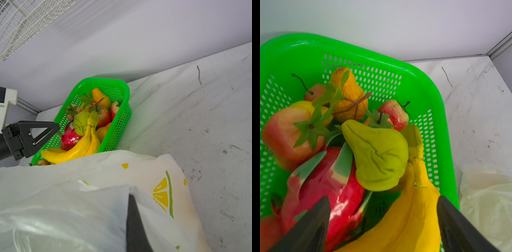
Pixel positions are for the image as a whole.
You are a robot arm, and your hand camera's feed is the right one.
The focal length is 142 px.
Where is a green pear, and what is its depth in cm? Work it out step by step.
Pixel: (377, 157)
Opposite edges: (354, 157), (406, 140)
Apparent size = √((406 − 354)² + (157 − 140)²) = 55 px
True size ≈ 5.9 cm
Depth = focal length × true size / apparent size = 142 × 5.9 / 55 = 15.2 cm
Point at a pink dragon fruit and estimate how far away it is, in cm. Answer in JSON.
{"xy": [327, 183], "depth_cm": 14.1}
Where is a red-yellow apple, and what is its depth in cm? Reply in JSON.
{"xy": [285, 135], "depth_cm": 13.9}
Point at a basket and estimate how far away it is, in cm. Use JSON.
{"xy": [309, 43], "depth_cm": 19.5}
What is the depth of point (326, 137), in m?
0.172
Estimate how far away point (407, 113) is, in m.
0.262
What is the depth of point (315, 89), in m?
0.228
